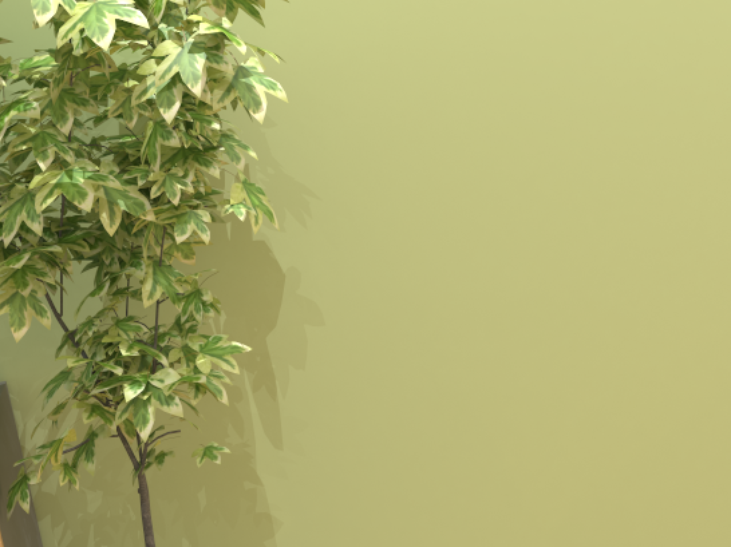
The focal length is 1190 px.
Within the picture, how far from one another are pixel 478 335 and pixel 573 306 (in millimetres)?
233

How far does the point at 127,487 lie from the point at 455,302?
834mm

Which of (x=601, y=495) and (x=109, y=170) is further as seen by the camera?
(x=601, y=495)

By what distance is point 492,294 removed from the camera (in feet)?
8.84

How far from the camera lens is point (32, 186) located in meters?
1.93

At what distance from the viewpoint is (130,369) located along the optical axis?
220 centimetres

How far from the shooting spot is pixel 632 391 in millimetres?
2802

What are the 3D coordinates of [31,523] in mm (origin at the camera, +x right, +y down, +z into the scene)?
(-697, 522, 2472)

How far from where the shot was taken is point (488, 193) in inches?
104

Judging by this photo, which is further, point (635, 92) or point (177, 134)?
point (635, 92)

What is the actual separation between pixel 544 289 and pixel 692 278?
1.20 ft

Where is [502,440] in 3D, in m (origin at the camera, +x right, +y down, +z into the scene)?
(0.32, 0.39, 2.76)

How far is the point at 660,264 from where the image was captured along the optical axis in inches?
109

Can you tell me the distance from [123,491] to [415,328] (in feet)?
2.42

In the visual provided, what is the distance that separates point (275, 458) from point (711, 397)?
3.46ft

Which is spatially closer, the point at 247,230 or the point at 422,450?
the point at 247,230

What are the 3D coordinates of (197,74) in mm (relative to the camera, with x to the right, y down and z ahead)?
(-268, -318, 1895)

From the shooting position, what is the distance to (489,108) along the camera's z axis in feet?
8.59

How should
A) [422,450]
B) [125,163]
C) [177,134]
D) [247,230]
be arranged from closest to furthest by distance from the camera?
[177,134] → [125,163] → [247,230] → [422,450]

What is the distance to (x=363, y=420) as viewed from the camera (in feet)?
8.81

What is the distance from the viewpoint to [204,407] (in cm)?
261

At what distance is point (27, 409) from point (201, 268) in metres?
0.48

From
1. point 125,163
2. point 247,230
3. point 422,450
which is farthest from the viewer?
point 422,450
